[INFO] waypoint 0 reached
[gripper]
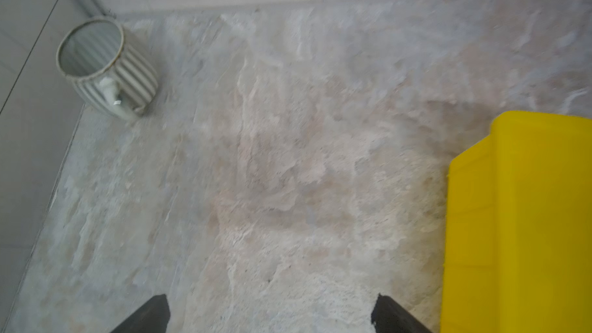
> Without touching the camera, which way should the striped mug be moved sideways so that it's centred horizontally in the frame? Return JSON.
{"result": "right"}
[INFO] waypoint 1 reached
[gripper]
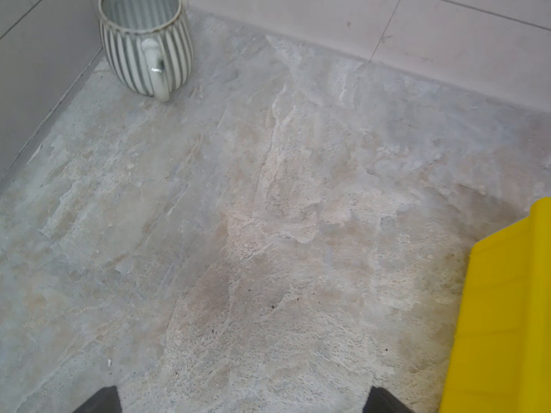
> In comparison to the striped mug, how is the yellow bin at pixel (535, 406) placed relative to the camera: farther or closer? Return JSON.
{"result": "closer"}
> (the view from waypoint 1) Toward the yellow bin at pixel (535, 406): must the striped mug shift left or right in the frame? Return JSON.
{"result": "right"}
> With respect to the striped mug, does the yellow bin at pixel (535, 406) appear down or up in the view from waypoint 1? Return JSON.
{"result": "down"}
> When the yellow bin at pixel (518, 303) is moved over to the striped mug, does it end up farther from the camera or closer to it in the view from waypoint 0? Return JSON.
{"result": "farther"}
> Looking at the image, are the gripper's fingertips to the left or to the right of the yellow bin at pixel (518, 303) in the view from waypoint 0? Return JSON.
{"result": "left"}
